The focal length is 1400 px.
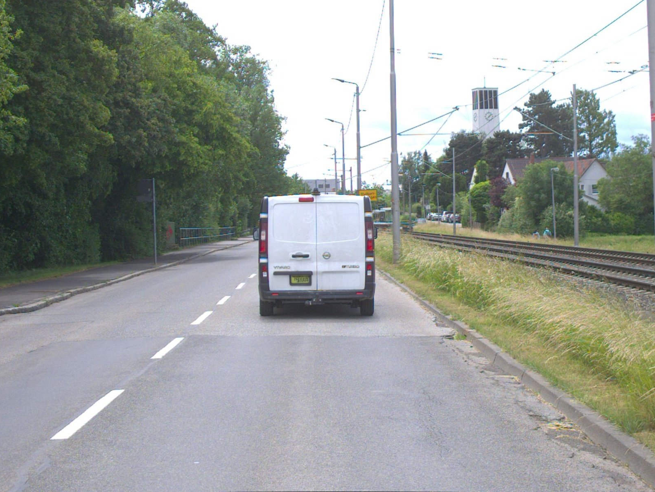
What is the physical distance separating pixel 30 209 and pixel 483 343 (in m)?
28.9

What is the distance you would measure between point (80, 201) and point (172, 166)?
942 cm

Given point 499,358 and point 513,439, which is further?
point 499,358

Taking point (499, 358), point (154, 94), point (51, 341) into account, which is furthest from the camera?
point (154, 94)

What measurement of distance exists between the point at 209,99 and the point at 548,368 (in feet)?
158

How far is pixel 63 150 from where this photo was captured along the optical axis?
139 ft

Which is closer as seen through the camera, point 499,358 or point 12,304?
point 499,358

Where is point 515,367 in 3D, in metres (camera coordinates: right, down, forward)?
(1.98, 1.28, 14.82)

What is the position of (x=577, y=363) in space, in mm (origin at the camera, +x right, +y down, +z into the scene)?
(2414, 1132, 13562)

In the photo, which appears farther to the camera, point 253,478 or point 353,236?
point 353,236

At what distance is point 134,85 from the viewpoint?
47.5 meters

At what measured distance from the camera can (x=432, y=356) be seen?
1615 centimetres

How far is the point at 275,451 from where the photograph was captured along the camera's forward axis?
9526 millimetres

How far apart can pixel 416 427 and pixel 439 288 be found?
60.2ft

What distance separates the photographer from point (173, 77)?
170 feet

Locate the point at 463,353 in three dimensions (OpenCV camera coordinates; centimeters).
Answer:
(160, 125, 1651)

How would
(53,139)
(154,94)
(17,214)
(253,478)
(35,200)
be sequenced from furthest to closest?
(154,94), (17,214), (35,200), (53,139), (253,478)

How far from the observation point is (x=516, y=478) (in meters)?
8.55

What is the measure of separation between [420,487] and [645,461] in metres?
1.50

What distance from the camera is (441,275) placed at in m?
30.6

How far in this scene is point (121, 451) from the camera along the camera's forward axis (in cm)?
949

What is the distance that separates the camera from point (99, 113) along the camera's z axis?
3758 cm

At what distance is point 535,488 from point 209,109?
52.6 m
